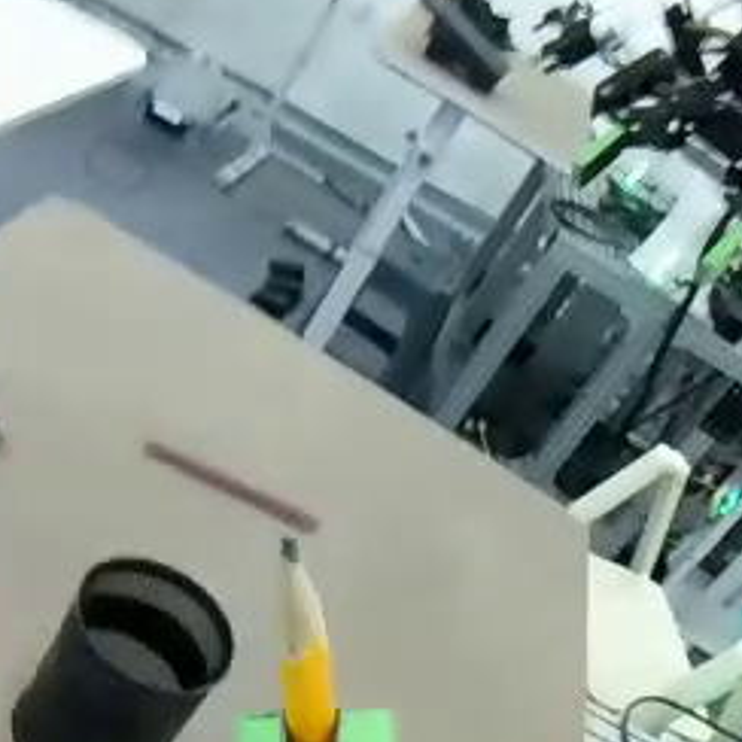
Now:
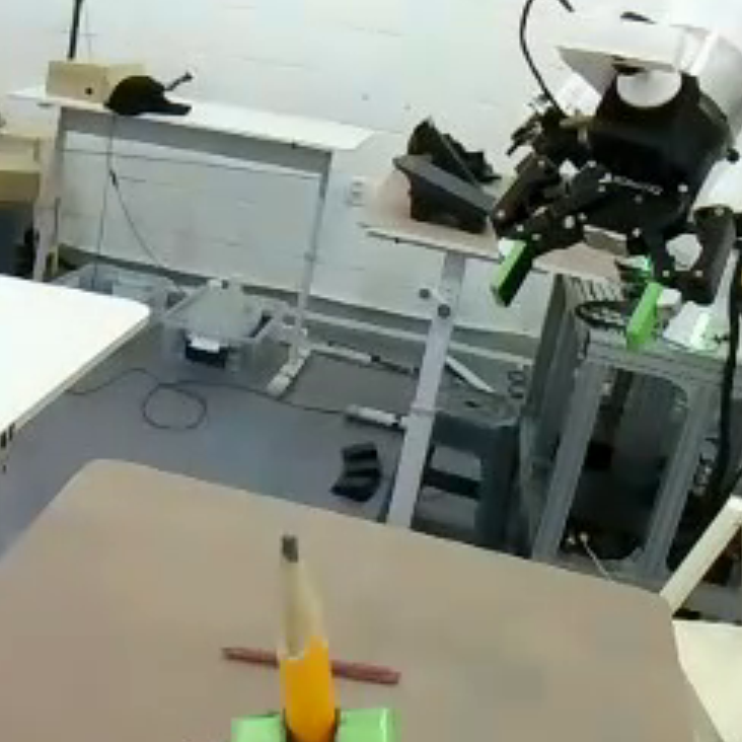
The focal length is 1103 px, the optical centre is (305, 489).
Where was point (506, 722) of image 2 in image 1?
[416, 607]
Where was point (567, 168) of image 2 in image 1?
[681, 72]
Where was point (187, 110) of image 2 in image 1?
out of view
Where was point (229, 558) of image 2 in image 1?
[170, 350]
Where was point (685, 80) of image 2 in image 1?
out of view
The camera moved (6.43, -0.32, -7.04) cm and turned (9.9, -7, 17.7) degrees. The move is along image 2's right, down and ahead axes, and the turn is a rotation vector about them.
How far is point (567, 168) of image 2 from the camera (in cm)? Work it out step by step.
Match in image 1: (681, 72)
Lens distortion: too large to triangulate
Depth by eye ≈ 68.1 cm
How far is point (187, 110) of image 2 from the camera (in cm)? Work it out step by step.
Match in image 1: out of view, so can't triangulate
Depth by eye ≈ 348.3 cm
